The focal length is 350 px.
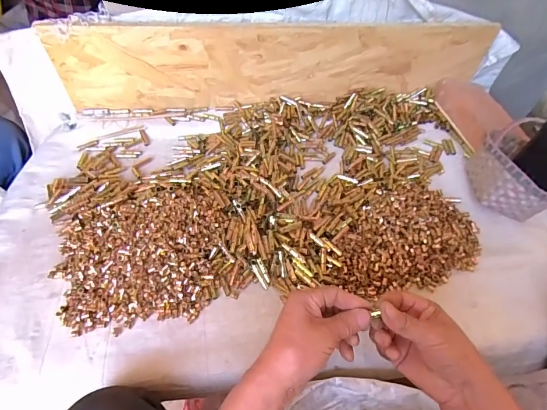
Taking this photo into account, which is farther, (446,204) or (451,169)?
(451,169)

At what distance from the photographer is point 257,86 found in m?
0.776

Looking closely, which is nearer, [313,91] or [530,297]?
[530,297]

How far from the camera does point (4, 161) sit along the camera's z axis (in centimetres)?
70.9

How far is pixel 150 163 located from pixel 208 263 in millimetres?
290

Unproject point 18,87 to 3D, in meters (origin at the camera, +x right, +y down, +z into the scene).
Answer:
(-0.545, -0.251, 0.739)

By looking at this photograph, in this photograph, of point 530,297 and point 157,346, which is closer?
point 157,346

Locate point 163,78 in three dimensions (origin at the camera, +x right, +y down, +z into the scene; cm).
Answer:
(-23.1, -26.6, 72.8)

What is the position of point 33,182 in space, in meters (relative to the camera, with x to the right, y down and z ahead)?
(-0.455, -0.042, 0.656)

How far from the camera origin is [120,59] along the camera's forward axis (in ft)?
2.256

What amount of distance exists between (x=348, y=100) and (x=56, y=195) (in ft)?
2.073

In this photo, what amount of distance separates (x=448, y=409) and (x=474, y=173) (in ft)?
1.391

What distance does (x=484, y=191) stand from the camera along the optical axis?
0.591m

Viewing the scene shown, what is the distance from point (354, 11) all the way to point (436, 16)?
0.166 metres

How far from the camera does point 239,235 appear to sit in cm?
54.9

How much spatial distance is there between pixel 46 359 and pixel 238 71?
59.6 centimetres

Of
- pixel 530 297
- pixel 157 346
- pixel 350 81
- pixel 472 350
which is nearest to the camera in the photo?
pixel 472 350

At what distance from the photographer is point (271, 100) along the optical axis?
0.792 meters

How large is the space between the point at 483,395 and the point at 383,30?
0.643m

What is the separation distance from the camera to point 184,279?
0.506 meters

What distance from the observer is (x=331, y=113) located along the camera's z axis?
792mm

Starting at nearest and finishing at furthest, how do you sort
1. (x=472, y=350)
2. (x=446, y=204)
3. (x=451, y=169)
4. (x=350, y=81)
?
1. (x=472, y=350)
2. (x=446, y=204)
3. (x=451, y=169)
4. (x=350, y=81)

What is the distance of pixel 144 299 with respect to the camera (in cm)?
49.3
